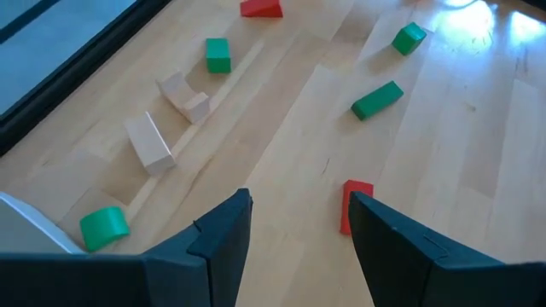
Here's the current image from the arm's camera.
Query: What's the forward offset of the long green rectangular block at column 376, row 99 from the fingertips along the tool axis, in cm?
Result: Estimated 28 cm.
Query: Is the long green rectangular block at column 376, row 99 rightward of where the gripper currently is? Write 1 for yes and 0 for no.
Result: 1
